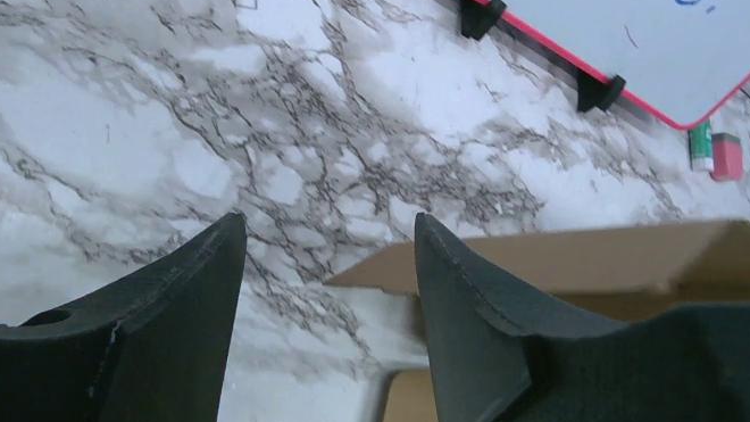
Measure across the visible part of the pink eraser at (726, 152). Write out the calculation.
Real size ~ 5.3 cm
Endpoints: (726, 133), (726, 180)
Size in pixels = 180 - 133 = 47 px
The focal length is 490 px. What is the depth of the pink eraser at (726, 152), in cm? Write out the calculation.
Distance = focal length * real size / size in pixels = 490 * 5.3 / 47 = 55.3 cm
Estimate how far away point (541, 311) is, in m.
0.075
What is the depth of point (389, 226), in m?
0.302
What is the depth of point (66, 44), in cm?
22.0
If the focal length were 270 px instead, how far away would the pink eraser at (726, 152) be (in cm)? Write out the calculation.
Distance = focal length * real size / size in pixels = 270 * 5.3 / 47 = 30.4 cm
